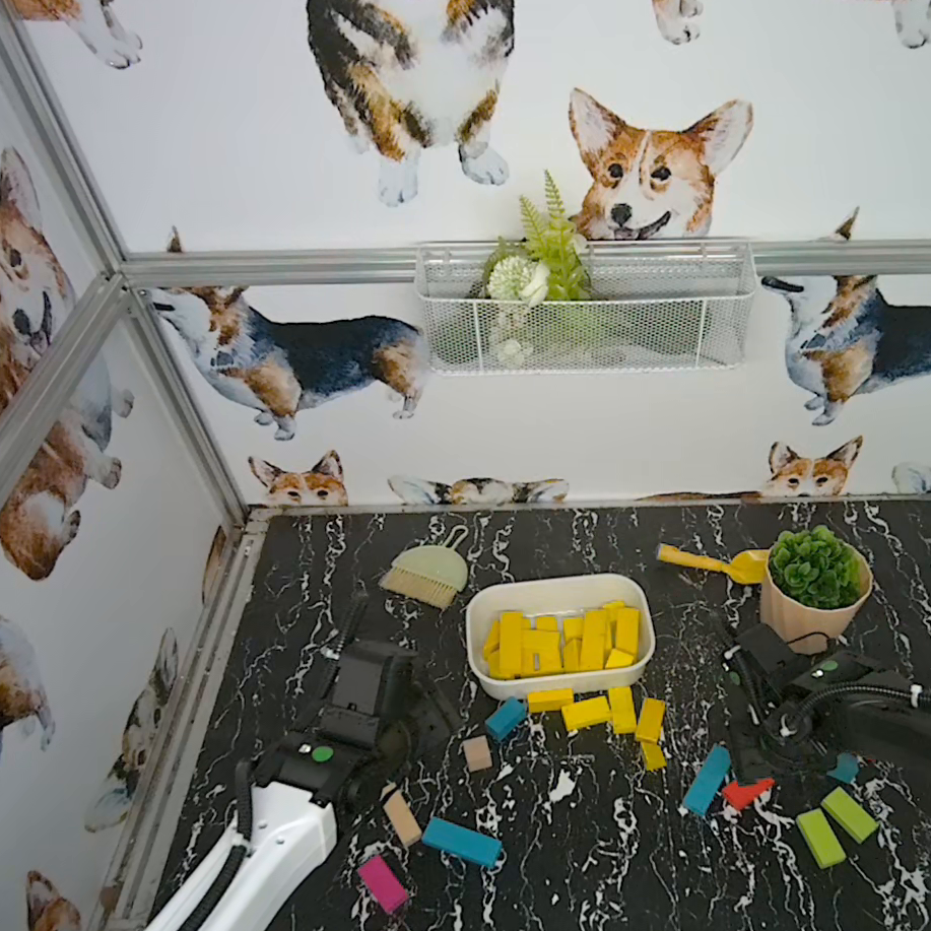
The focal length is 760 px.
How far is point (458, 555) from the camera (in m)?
1.18
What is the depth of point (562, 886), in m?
0.86
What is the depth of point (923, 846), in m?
0.89
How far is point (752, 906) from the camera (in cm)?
84.3
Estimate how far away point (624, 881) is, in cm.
85.9
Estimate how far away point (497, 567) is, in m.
1.17
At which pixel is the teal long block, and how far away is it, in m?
(468, 844), 0.879 m
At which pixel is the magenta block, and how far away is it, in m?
(376, 874), 0.862 m
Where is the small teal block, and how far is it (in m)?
(508, 716), 0.976 m
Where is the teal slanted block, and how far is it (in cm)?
(708, 777), 93.8 cm
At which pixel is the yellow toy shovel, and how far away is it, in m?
(746, 569), 1.158 m
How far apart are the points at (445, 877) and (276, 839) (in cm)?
39.1
